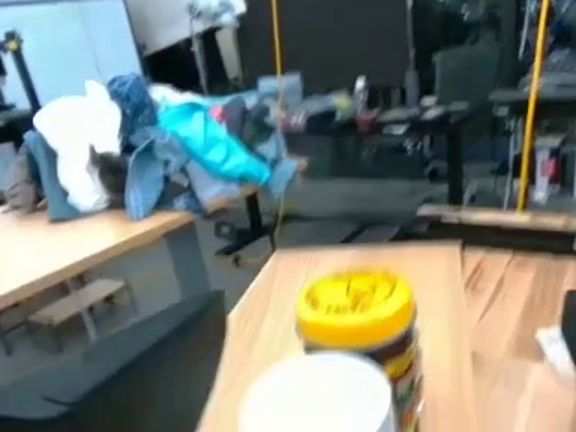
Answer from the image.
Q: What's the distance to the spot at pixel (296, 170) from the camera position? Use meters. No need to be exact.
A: 1.78 m
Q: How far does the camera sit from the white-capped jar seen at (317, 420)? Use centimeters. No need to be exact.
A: 14 cm
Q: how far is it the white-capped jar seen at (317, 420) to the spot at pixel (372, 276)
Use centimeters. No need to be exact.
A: 9 cm
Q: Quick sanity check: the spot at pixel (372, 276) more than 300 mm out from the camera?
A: no
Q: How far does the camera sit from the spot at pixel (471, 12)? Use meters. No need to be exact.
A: 3.32 m
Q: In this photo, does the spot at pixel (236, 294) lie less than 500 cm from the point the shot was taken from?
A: yes
